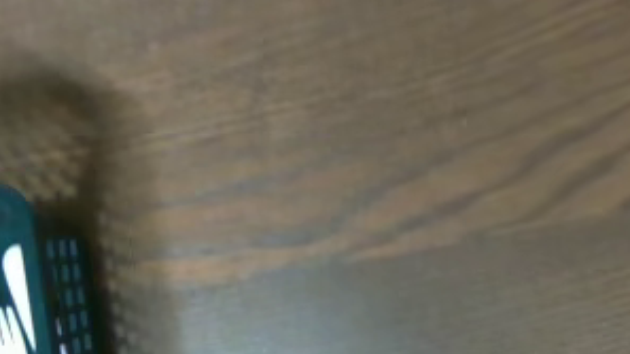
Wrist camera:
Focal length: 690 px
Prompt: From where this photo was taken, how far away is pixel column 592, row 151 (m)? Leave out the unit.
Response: 0.353

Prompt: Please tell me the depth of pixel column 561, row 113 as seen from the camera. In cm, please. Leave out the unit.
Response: 35.6

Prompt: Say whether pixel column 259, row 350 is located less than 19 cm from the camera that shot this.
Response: no

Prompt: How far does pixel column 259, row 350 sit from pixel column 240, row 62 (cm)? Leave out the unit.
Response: 15.5

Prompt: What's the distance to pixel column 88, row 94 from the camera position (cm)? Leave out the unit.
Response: 38.4

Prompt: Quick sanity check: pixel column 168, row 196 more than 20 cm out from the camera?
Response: yes

